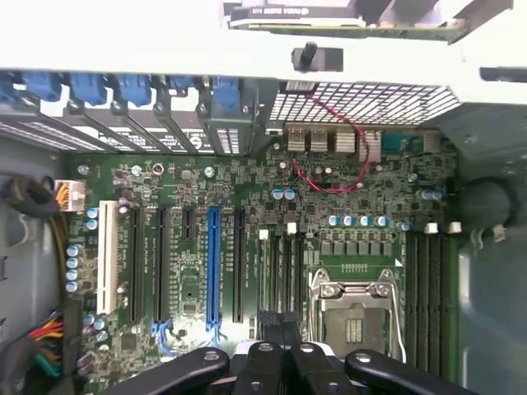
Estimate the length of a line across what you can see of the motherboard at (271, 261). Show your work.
Physical size ≈ 31.6 cm
Opposite edges: (68, 270), (454, 254)
Apparent size = √((454 − 68)² + (270 − 254)²) = 386 px
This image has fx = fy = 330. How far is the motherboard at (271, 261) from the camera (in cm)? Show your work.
Depth = focal length × physical size ÷ apparent size = 330 × 31.6 ÷ 386 = 27.0 cm
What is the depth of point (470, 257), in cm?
26.7
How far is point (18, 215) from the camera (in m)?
0.21
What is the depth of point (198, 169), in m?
0.26
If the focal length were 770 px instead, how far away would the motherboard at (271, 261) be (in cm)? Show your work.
Depth = focal length × physical size ÷ apparent size = 770 × 31.6 ÷ 386 = 63.0 cm
